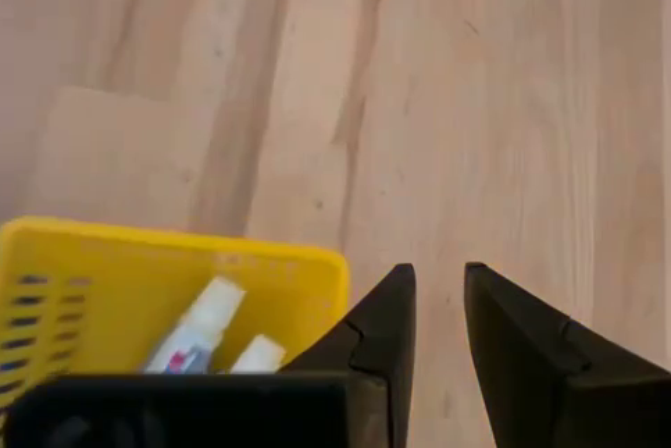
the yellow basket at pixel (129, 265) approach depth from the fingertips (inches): 2.4
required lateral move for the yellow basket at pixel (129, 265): left
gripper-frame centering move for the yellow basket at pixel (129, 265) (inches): 4.5 left, 1.1 down
